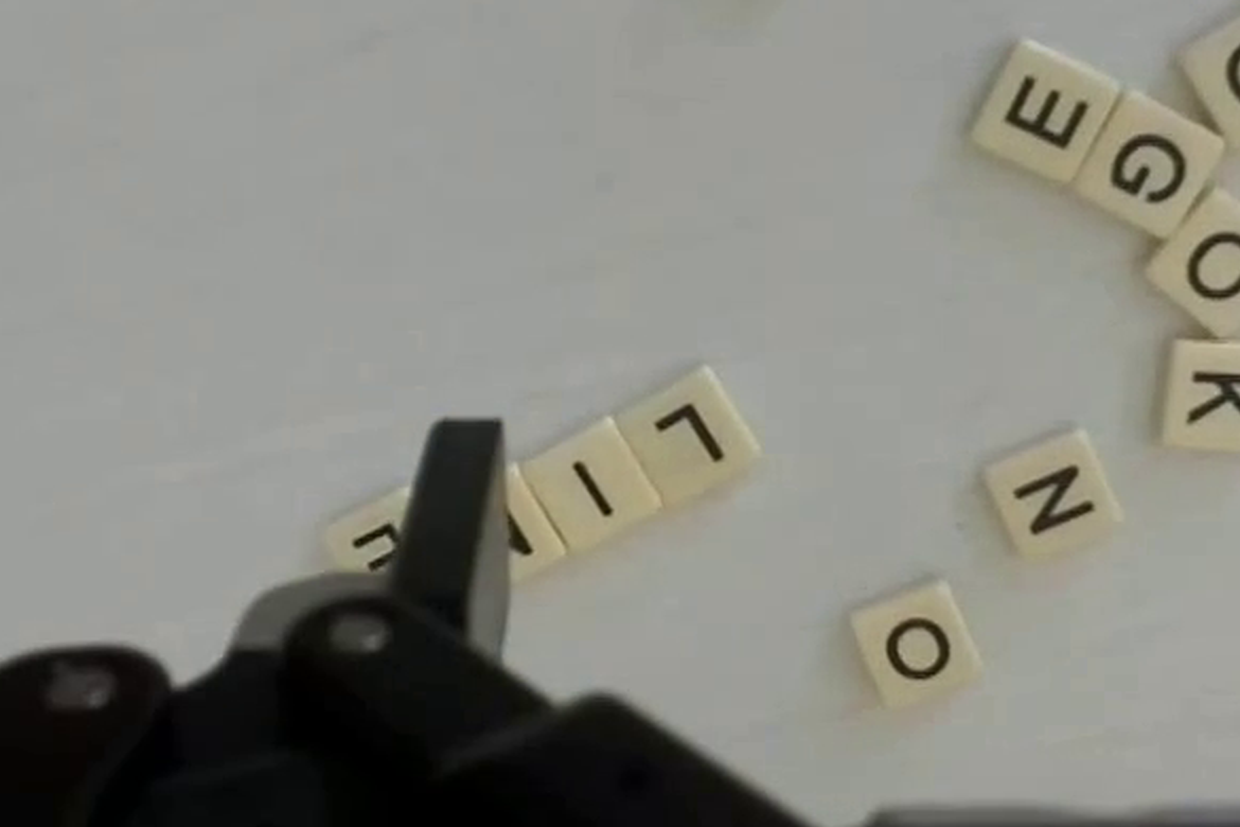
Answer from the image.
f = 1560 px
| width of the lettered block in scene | 0.8 inches |
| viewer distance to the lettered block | 9.7 inches |
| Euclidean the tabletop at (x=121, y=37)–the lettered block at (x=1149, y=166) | 6.6 inches |
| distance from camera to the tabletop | 10.0 inches |
